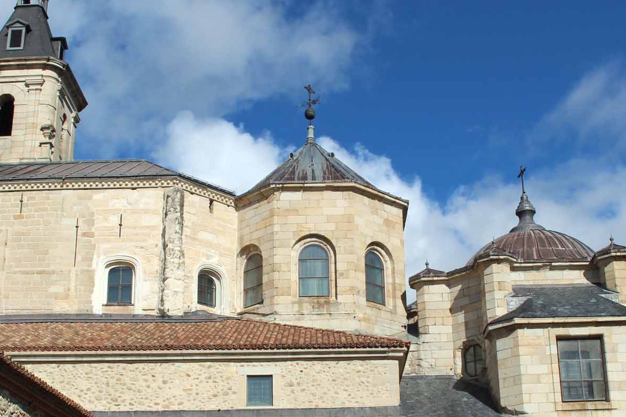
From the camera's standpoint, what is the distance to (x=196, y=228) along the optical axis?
25136mm

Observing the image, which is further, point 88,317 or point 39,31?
point 39,31

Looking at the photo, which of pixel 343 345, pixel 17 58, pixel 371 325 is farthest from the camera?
pixel 17 58

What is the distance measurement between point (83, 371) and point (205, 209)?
719 centimetres

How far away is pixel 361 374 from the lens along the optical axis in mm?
20391

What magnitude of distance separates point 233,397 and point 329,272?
225 inches

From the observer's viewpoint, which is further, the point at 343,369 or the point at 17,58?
the point at 17,58

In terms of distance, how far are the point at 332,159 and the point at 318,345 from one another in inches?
342

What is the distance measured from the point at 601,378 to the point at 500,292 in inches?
150

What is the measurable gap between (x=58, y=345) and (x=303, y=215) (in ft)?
26.9

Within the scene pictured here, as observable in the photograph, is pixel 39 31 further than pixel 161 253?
Yes

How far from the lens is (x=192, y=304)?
78.9 ft

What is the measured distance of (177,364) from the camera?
2001 cm

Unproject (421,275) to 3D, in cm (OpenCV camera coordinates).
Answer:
(341, 213, 2647)

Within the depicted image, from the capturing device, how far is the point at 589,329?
2273cm

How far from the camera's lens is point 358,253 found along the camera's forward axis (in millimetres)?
24526

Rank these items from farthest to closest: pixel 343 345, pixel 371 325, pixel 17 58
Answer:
pixel 17 58 > pixel 371 325 > pixel 343 345

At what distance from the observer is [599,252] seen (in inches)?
1010

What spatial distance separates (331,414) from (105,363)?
5.53 meters

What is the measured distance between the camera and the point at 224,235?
25.8m

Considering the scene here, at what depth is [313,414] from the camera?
1992 centimetres

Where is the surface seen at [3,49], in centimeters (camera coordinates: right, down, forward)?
(-1284, -657, 3552)

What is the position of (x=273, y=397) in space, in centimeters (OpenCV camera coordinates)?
(-94, 456, 2010)
